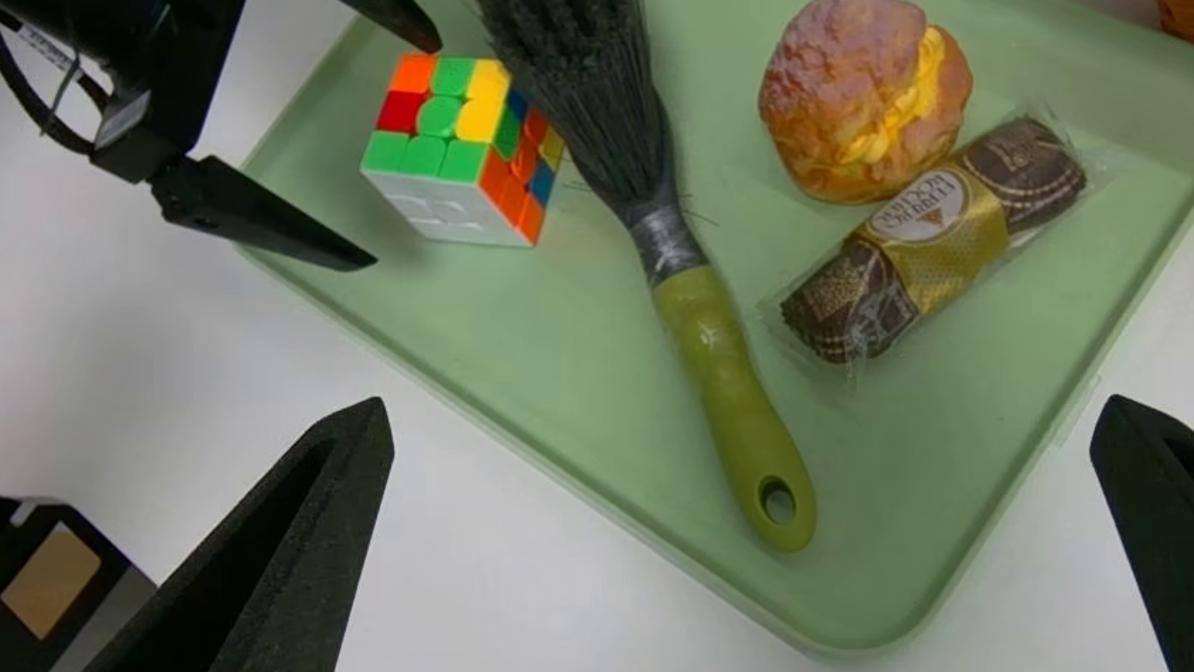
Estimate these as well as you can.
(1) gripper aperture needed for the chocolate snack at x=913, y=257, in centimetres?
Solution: 4.1 centimeters.
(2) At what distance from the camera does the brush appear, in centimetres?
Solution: 33.3 centimeters.
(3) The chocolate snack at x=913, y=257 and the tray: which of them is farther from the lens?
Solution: The tray.
